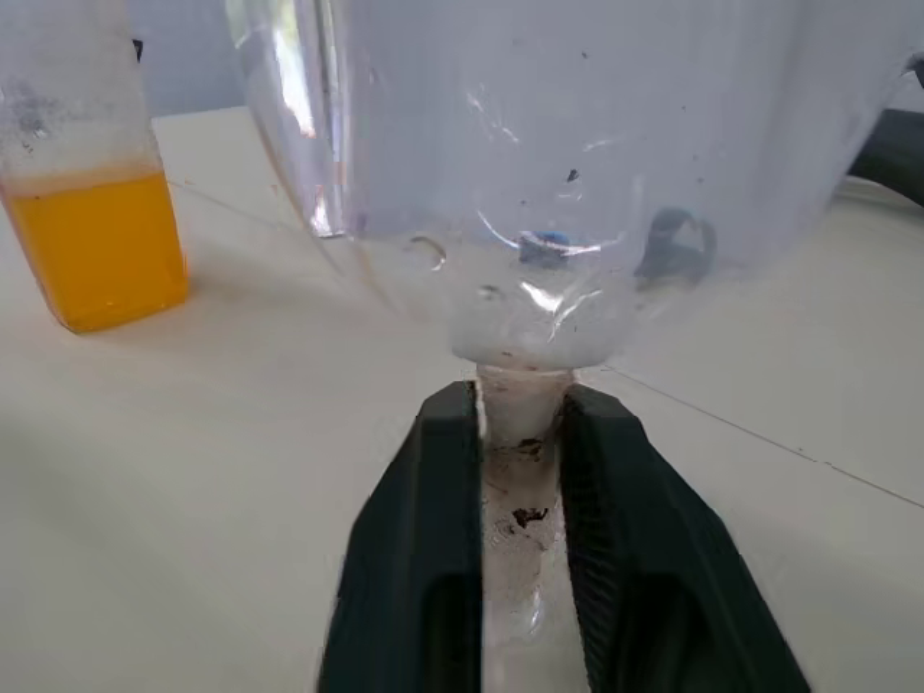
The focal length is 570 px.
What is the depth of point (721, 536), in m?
0.065
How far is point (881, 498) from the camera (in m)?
0.173
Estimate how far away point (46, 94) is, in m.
0.199
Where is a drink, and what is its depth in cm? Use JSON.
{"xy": [97, 231], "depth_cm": 22.7}
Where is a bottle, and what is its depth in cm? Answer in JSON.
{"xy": [84, 194], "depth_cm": 21.9}
